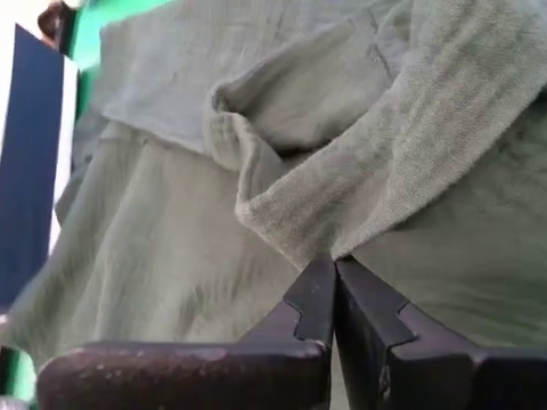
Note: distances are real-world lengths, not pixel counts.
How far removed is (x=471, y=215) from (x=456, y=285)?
0.027m

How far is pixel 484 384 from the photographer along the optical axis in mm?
34

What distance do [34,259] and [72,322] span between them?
3.73 inches

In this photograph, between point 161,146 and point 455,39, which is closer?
point 455,39

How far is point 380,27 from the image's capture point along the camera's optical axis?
18.7cm

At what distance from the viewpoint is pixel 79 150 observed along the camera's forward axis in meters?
0.448

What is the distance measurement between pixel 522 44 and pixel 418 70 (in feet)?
0.112

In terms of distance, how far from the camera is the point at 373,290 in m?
0.079

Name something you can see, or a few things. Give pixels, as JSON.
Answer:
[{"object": "olive garment", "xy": [302, 232]}]

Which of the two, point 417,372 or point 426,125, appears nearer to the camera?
point 417,372

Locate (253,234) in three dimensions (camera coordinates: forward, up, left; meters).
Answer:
(0.219, -0.017, 0.011)

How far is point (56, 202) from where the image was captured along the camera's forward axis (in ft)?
1.427

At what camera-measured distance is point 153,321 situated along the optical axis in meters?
0.262

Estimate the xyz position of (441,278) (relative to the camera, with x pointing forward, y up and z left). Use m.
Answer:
(0.141, -0.029, -0.066)

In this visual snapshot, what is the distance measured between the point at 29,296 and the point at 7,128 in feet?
0.580

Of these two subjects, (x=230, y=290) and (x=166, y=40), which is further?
(x=166, y=40)

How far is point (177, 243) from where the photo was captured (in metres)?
0.267

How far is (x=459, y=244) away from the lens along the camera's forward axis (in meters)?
0.136
